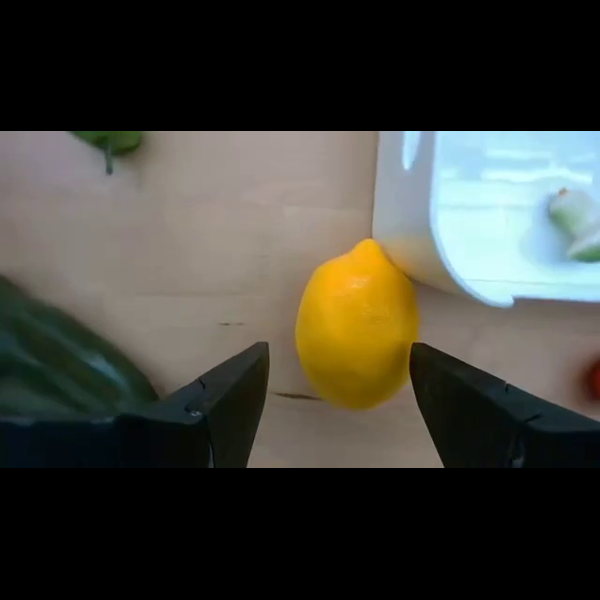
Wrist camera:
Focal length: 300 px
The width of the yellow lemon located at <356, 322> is 5.5 centimeters.
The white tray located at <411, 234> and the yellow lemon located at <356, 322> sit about 3.8 centimeters from each other.
